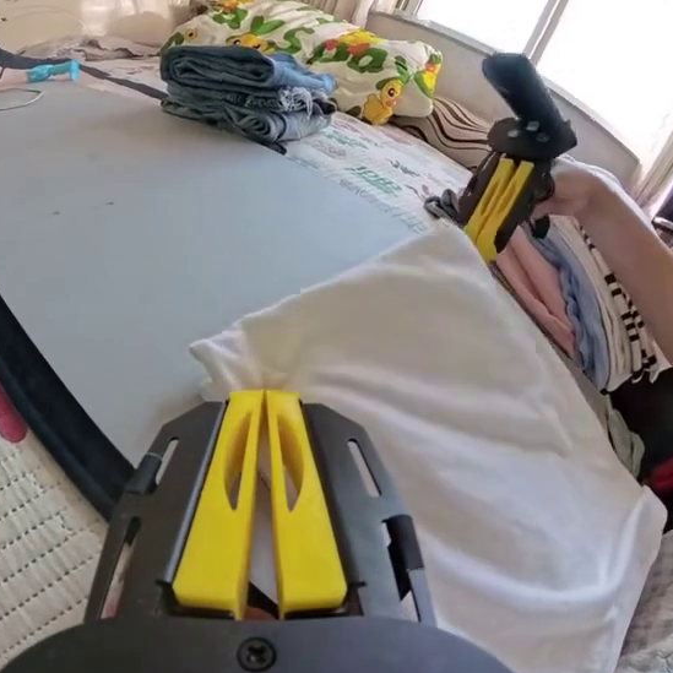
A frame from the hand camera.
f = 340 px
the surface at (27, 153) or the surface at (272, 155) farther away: the surface at (272, 155)
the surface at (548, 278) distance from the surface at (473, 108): 162 cm
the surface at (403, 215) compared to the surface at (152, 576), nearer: the surface at (152, 576)
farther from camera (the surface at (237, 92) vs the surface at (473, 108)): the surface at (473, 108)
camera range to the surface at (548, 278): 58 cm
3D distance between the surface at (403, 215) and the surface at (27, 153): 63 cm
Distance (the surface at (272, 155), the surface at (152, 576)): 64 cm
